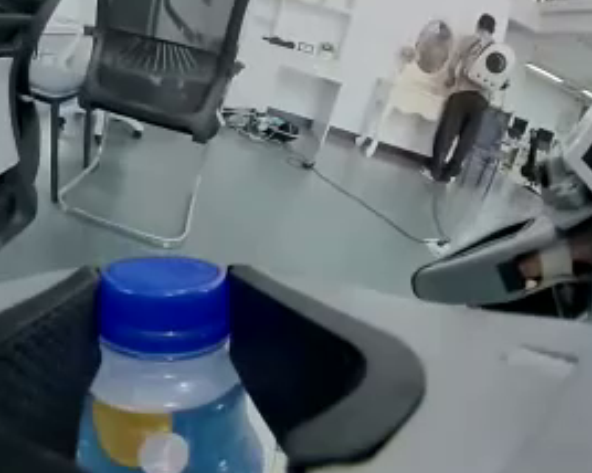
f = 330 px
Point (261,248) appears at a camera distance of 1.40 metres.
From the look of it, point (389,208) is 2.33 metres from the camera.
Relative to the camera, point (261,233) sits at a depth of 1.50 metres.
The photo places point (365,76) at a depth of 3.39 metres.
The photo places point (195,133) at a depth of 0.97 metres.
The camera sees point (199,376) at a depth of 0.10 metres.
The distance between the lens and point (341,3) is 2.93 metres.
